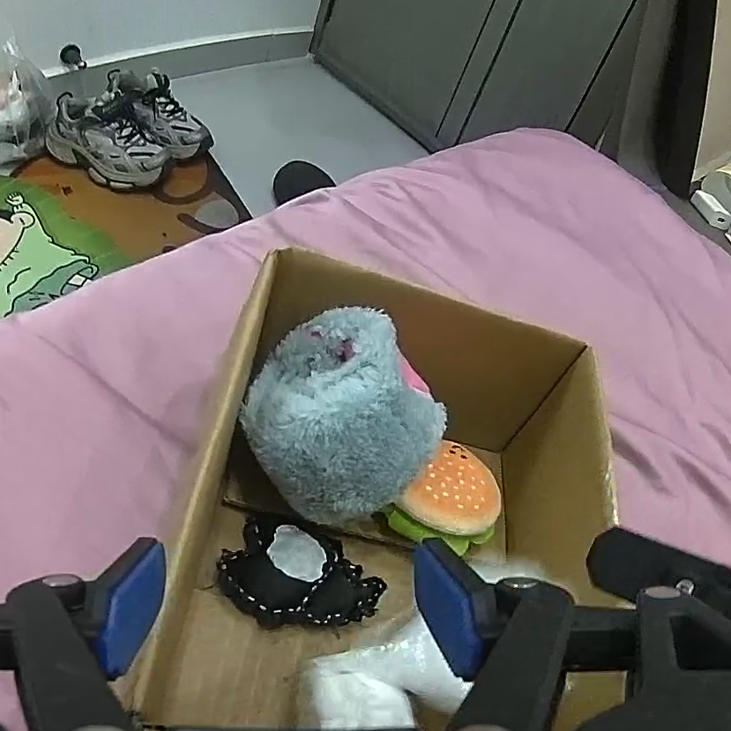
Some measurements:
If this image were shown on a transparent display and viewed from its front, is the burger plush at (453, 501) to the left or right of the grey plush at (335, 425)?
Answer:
Right.
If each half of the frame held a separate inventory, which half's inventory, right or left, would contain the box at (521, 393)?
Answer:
Right.
